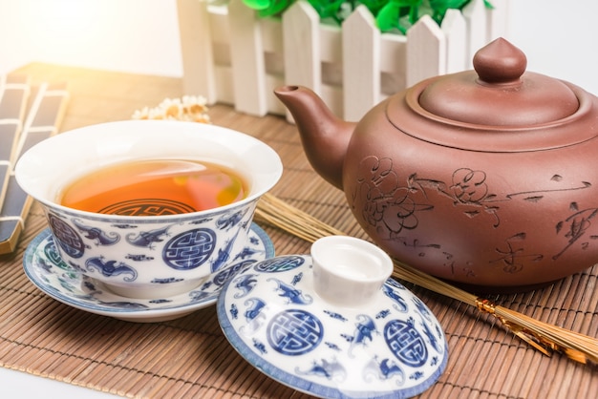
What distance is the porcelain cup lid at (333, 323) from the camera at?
Somewhere near 44.4 centimetres.
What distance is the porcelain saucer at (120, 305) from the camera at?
Somewhere near 47.6 centimetres.
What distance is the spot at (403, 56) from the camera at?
Somewhere near 65.2 centimetres.
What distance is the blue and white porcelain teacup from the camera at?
Somewhere near 45.8 centimetres.
